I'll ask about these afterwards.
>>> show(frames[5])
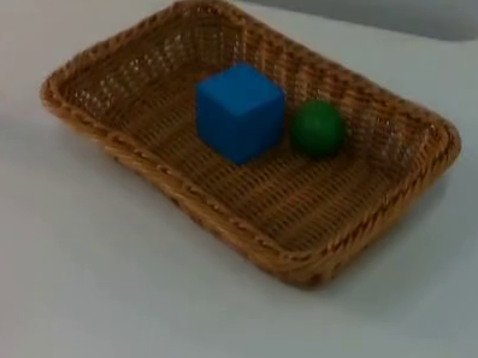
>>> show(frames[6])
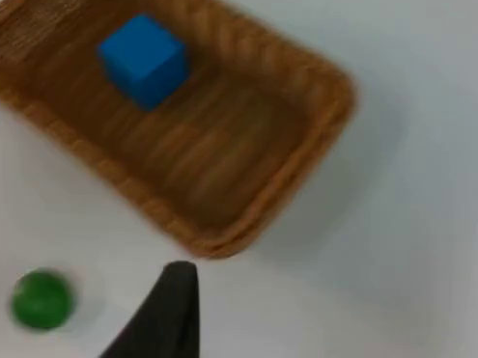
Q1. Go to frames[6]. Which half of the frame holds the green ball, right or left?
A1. left

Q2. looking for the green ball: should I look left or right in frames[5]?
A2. right

